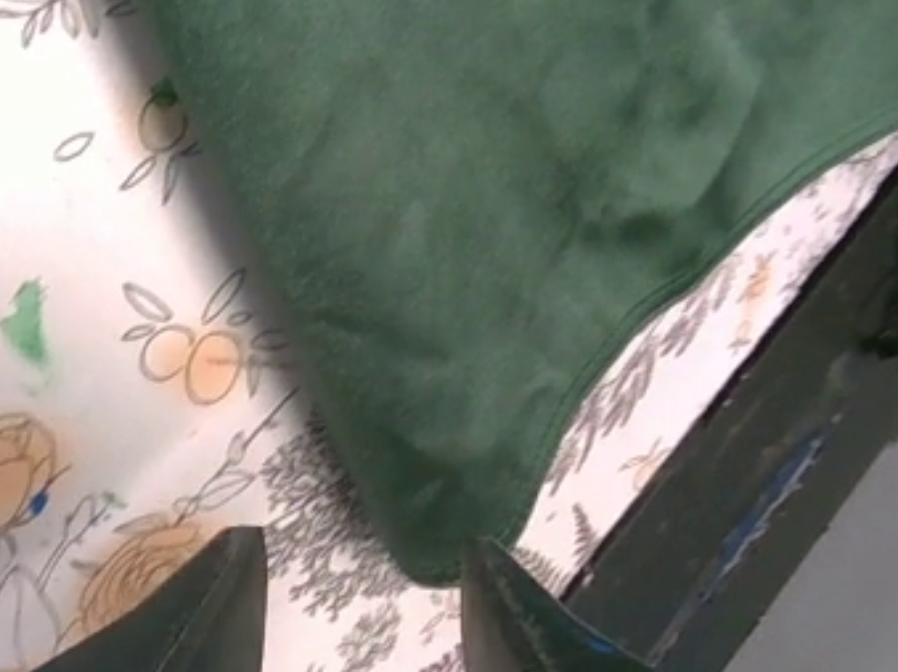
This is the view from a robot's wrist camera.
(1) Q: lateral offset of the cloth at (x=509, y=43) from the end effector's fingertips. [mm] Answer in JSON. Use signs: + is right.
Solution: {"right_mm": 27}
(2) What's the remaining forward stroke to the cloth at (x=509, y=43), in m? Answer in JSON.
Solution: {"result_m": 0.097}
